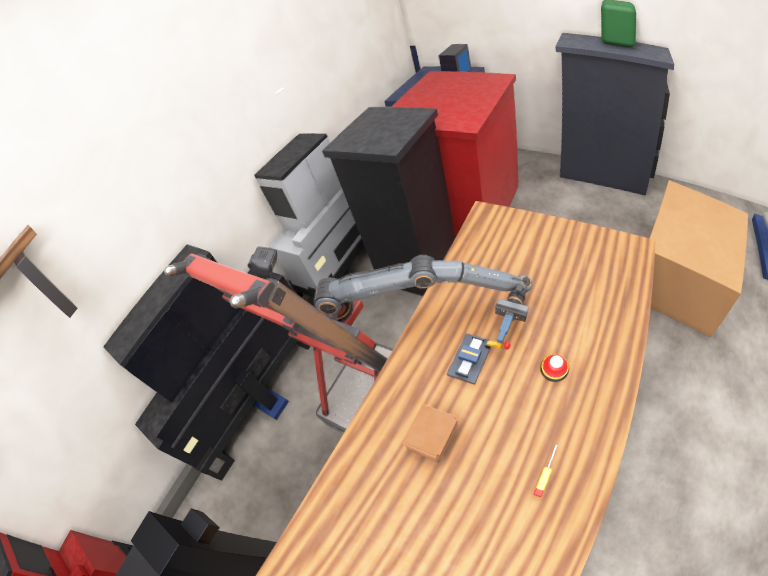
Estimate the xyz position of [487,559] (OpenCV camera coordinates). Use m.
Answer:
(0.333, 0.873, 1.017)

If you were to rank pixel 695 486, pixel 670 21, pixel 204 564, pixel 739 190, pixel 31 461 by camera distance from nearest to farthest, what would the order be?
pixel 204 564 → pixel 31 461 → pixel 695 486 → pixel 670 21 → pixel 739 190

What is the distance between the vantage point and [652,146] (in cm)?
256.0

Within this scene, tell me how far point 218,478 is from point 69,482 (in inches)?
39.57

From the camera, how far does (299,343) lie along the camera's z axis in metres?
2.77

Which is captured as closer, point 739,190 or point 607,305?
point 607,305

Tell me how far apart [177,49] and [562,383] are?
2.40m

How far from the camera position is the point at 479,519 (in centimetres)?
111.1

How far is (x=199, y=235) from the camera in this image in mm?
2091

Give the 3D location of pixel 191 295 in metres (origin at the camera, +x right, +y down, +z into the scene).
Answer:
(-1.007, 0.039, 1.877)

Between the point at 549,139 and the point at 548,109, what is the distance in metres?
0.34

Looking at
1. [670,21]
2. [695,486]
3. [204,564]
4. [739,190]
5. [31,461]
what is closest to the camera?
[204,564]

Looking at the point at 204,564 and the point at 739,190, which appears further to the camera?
the point at 739,190

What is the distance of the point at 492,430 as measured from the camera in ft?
4.27

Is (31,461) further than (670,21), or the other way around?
(670,21)

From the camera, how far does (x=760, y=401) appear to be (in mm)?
1612

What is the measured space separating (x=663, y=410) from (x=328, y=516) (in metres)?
1.98

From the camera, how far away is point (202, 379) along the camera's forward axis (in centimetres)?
199.5

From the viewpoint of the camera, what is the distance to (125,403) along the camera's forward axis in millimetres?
1844

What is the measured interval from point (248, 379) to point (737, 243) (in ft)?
10.84

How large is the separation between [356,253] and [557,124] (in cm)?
232.6

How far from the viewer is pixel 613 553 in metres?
1.46

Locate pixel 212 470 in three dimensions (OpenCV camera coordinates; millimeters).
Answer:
(-1104, 1175, 2162)
